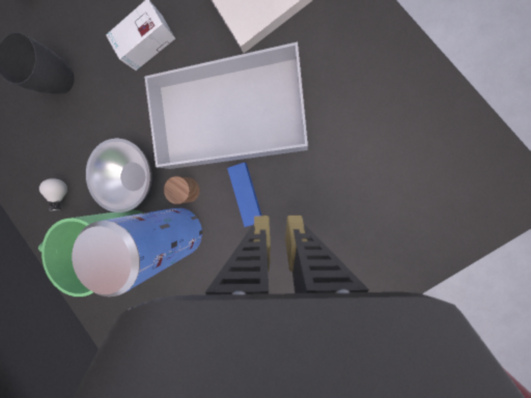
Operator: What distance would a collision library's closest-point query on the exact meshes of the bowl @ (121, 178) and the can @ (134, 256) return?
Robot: 0.023 metres.
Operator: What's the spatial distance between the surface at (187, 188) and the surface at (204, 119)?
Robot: 0.093 metres.
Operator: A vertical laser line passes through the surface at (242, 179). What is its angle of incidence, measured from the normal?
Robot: 1°.
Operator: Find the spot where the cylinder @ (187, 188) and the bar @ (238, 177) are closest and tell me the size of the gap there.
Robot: 0.049 metres.
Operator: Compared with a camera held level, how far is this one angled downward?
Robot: 79°.
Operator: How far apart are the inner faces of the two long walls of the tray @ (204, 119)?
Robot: 0.106 metres.
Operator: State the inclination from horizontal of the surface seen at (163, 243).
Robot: 90°.
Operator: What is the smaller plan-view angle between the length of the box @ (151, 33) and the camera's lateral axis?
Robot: 30°.
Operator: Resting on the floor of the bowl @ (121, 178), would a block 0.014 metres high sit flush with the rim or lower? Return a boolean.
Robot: True
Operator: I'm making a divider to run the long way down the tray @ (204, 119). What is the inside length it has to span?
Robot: 0.181 metres.
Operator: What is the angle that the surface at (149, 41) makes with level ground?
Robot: 89°.
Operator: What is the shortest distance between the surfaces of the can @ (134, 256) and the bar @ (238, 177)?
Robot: 0.060 metres.
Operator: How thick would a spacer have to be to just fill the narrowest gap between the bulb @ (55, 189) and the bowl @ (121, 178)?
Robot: 0.063 metres.
